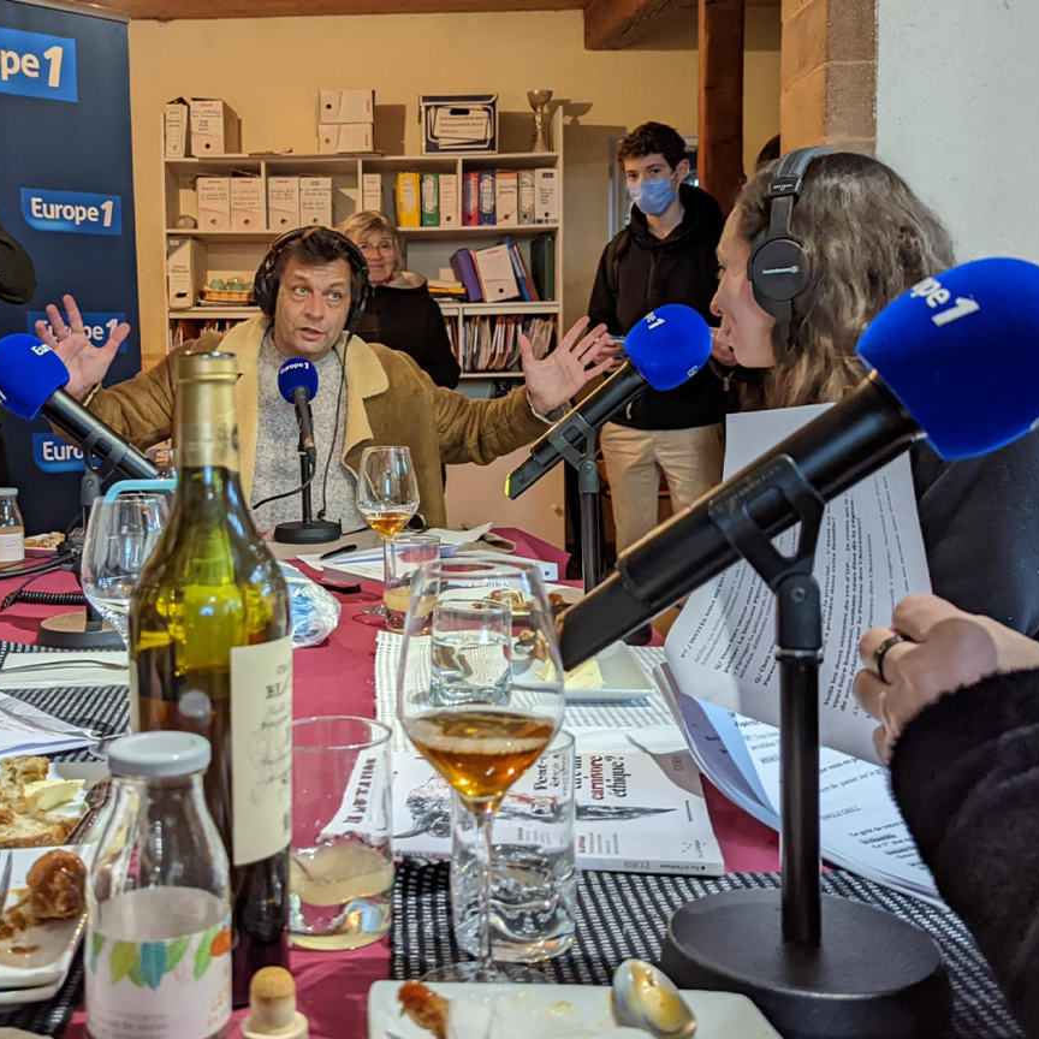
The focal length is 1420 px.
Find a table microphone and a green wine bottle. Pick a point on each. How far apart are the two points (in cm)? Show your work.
Table microphone: pixel (909, 392), depth ≈ 56.6 cm
Green wine bottle: pixel (223, 657), depth ≈ 61.2 cm
Offset in the image plane ≈ 29.9 cm
Depth offset = 61.2 − 56.6 = 4.6 cm
Distance = √(offset in the image plane² + depth offset²) = √(29.9² + 4.6²) = 30.3 cm
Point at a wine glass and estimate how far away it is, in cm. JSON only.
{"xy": [479, 702], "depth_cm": 63.3}
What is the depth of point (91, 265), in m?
3.407
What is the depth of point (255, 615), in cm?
61.5
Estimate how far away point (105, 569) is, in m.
1.092
